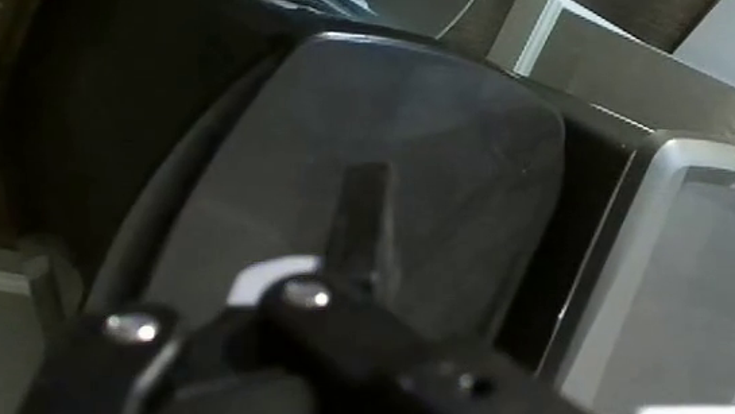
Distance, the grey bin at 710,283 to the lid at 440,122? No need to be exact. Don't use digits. thirty-two centimetres
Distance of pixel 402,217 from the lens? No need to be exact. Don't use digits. sixty-five centimetres
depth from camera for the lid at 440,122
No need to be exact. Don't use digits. sixty-five centimetres
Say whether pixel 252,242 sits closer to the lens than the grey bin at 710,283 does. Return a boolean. true
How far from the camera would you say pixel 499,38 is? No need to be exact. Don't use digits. one hundred thirty-four centimetres
